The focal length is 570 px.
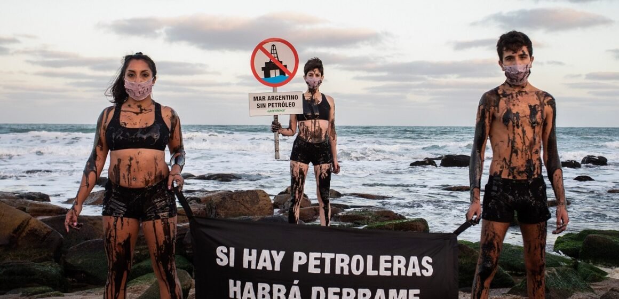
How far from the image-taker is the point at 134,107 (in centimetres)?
457

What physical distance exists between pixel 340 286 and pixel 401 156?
3414 cm

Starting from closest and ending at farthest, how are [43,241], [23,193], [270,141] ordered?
[43,241] < [23,193] < [270,141]

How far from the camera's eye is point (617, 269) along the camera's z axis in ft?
29.2

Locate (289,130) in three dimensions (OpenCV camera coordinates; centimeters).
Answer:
(-27, -25, 761)

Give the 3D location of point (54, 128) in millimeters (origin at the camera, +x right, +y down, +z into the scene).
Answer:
(-28559, -2298, 63844)

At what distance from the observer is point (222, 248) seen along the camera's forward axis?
4238 millimetres

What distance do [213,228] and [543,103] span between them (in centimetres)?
281

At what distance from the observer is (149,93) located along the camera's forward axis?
4578 mm

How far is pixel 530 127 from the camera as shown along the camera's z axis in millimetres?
4594

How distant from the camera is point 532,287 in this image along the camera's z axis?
4715 millimetres

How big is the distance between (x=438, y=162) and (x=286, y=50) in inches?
1042

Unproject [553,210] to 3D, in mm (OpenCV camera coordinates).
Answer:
(6535, 1625, 15312)

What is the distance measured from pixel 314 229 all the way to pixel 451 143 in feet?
146

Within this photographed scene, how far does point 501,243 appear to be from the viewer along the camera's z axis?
4559 mm

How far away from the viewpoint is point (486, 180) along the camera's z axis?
21656 mm

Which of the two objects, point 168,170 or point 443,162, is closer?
point 168,170

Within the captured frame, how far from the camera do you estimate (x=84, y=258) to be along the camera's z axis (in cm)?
870

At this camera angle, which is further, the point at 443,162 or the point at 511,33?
the point at 443,162

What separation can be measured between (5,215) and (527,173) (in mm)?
8319

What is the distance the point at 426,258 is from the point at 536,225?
1.06m

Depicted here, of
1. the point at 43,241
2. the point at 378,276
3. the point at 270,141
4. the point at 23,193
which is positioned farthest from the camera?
the point at 270,141
